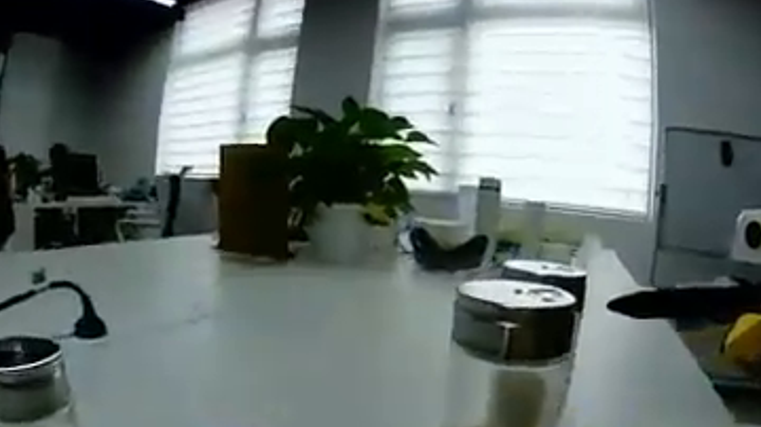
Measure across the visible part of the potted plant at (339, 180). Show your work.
True size ≈ 30.6 cm
Edge pixels: (290, 195), (422, 156)
Size in the image = sqrt((422 - 290)^2 + (195 - 156)^2) = 138 px
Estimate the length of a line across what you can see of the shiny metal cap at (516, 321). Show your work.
True size ≈ 5.3 cm
Edge pixels: (453, 321), (576, 321)
Size in the image = 576 - 453 = 123 px
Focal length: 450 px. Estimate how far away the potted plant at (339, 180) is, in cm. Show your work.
Distance from the camera = focal length * true size / size in the image = 450 * 30.6 / 138 = 99.8 cm
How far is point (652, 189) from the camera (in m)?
2.156
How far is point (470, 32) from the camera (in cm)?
254.9
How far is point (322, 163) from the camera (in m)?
0.933
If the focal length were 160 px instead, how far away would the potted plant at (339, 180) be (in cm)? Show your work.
Distance from the camera = focal length * true size / size in the image = 160 * 30.6 / 138 = 35.5 cm
